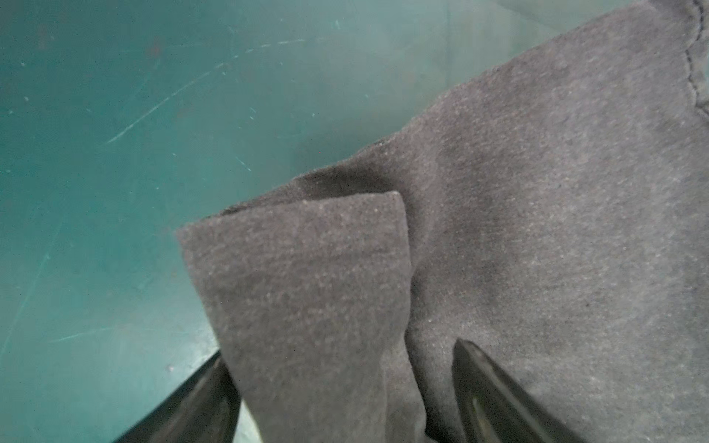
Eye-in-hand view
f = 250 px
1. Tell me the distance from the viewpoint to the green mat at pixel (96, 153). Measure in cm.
~14.1 centimeters
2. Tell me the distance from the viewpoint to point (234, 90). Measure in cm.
~14.3 centimeters
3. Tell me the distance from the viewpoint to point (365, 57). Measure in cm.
~14.5 centimeters
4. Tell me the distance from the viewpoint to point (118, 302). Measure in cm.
~14.2 centimeters
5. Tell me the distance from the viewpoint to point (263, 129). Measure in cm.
~14.4 centimeters
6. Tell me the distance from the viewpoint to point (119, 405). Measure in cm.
~14.2 centimeters
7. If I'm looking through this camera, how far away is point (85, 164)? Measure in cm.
~14.1 centimeters
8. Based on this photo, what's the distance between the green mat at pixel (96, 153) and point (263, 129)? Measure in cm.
~9.6 centimeters
